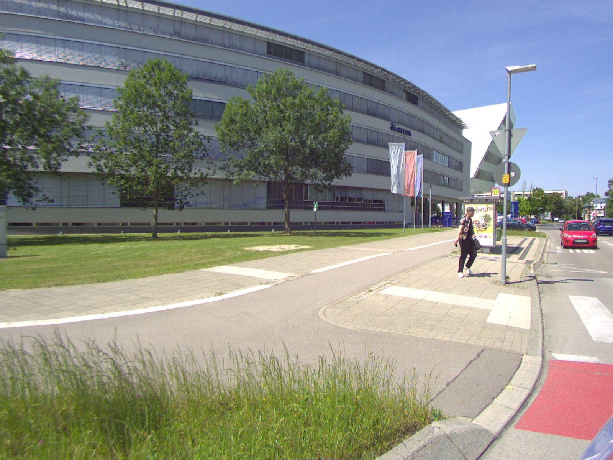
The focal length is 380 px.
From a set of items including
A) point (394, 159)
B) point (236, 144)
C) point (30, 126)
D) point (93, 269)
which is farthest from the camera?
point (394, 159)

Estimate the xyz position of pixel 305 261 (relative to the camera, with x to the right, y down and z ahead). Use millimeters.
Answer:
(-12, 937, 11727)

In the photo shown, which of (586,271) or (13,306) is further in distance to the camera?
(586,271)

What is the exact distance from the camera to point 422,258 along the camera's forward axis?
511 inches

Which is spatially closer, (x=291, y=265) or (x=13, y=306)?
(x=13, y=306)

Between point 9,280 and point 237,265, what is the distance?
5.08 meters

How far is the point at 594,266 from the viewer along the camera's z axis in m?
12.7

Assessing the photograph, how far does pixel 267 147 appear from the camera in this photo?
23896mm

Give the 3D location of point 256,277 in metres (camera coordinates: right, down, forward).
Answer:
(-1.15, 1.07, 8.91)

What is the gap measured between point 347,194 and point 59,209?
88.1ft

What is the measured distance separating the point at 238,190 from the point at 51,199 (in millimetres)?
14456

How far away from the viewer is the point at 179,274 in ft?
30.5

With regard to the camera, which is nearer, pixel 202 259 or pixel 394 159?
pixel 202 259

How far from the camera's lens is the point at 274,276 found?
9.12 meters

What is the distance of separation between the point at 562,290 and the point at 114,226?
3186 cm

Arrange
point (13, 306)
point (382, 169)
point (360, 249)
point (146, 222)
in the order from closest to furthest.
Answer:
point (13, 306) → point (360, 249) → point (146, 222) → point (382, 169)

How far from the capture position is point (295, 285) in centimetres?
807

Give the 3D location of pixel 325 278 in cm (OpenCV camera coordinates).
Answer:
(46, 109, 883)

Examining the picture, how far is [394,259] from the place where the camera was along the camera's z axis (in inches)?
495

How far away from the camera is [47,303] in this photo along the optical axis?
6572mm

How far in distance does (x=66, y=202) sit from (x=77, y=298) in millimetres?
28443

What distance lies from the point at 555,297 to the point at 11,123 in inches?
1015

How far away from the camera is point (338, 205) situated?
4178cm
